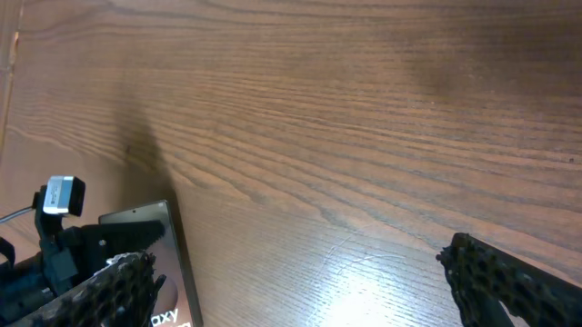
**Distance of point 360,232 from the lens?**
From the lens, point 360,232 is about 26.0 cm away.

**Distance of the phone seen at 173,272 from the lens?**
From the lens, the phone seen at 173,272 is about 35.2 cm away.

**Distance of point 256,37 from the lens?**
From the lens, point 256,37 is about 32.5 cm away.

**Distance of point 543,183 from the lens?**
From the lens, point 543,183 is about 20.2 cm away.

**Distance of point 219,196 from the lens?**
From the lens, point 219,196 is about 33.9 cm away.

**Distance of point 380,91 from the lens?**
From the lens, point 380,91 is about 25.8 cm away.

